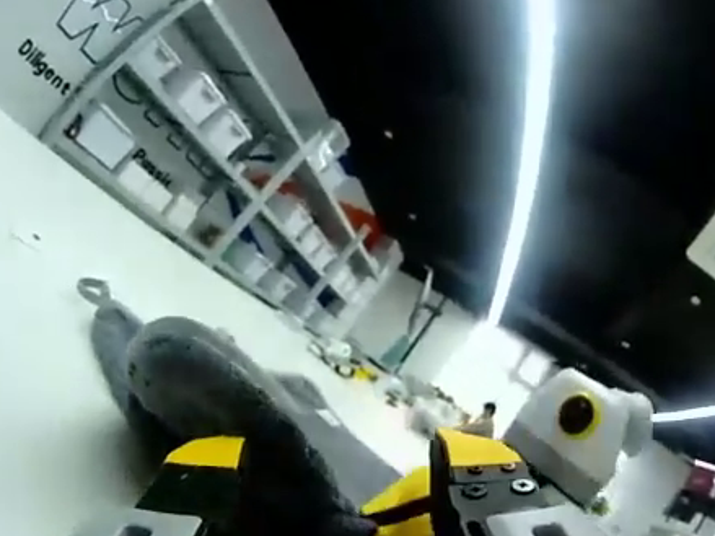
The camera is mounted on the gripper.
### what is distance of pixel (233, 251) to the camera
Report lengths in metres. No need to be exact.
3.2

### what is distance of pixel (282, 209) to the camera
Report lengths in metres. No need to be exact.
3.1

### what is distance of pixel (464, 232) to the camera
Report lengths in metres. No need to be exact.
4.4

### what is distance of pixel (521, 176) to the camera
Report lengths in metres. No need to be exact.
2.4

### what is distance of pixel (381, 232) to the camera
Report lengths in metres. No need to be exact.
5.9

